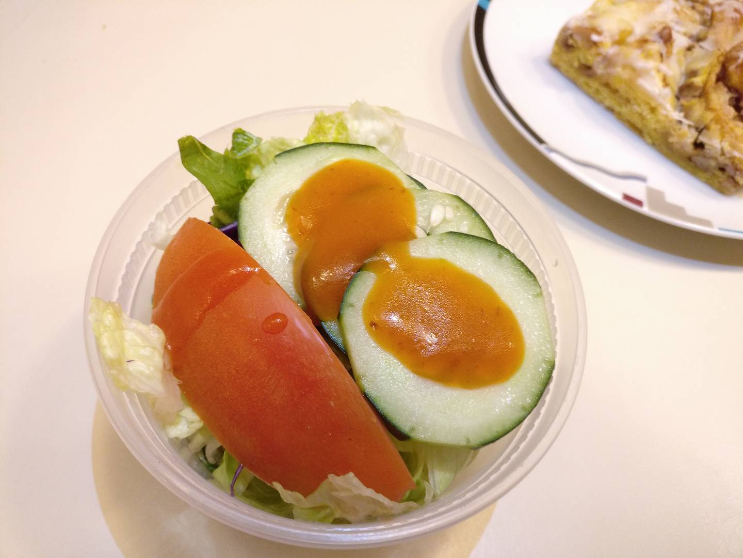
(1) What is the longest dimension of the red tomato wedge at pixel (267, 373)? Reply in plain English.
Solution: Estimated 2.8 in.
(2) How broad is the salad at pixel (331, 325)? Reply in plain English.
Solution: Somewhere near 4.0 in.
(3) Work out how far the salad at pixel (331, 325) is from the camera's viewpoint. Reply in plain English.
Solution: It's 6.3 in away.
(4) what is distance of the red tomato wedge at pixel (267, 373) to the camera
Reply in plain English.
Solution: Roughly 5.5 in.
